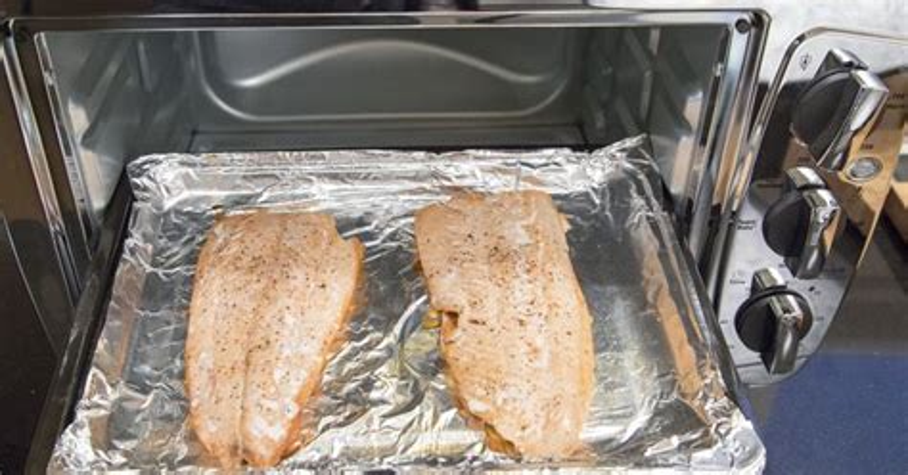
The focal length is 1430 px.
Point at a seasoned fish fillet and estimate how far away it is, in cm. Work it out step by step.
Position in the image: (510, 318)
Edge pixels: (476, 196), (550, 456)
Size in pixels = sqrt((550 - 476)^2 + (456 - 196)^2) = 270 px
Actual size: about 14.3 cm
Depth = focal length * actual size / size in pixels = 1430 * 14.3 / 270 = 75.7 cm
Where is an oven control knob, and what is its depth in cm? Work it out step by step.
Position in the image: (836, 108)
Edge pixels: (815, 158), (859, 60)
Size in pixels = sqrt((859 - 815)^2 + (158 - 60)^2) = 107 px
Actual size: about 5.0 cm
Depth = focal length * actual size / size in pixels = 1430 * 5.0 / 107 = 66.8 cm
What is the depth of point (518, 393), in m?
0.715
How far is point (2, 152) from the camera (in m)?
0.705
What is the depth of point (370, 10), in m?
0.673
